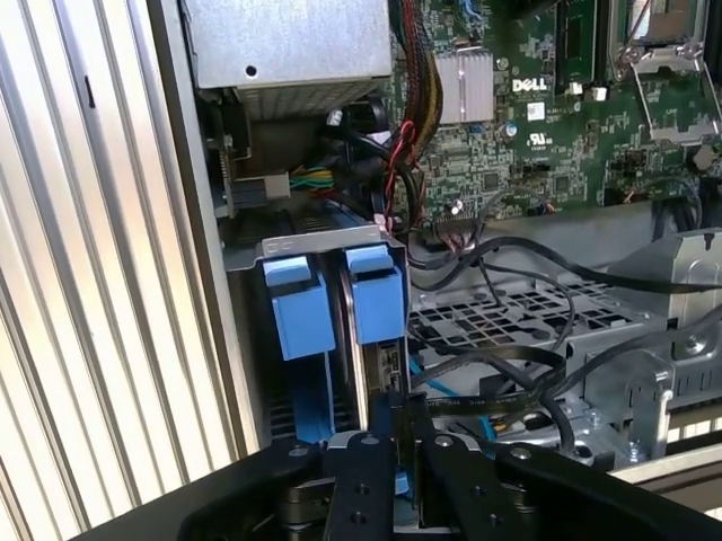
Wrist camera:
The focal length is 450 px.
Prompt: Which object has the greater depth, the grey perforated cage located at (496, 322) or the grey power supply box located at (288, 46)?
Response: the grey perforated cage

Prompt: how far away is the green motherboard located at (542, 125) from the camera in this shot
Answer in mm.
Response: about 315 mm

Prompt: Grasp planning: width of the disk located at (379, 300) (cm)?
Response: about 2.1 cm

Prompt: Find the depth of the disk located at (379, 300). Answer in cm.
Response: about 17.6 cm

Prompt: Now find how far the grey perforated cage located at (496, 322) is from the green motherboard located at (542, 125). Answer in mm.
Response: about 144 mm

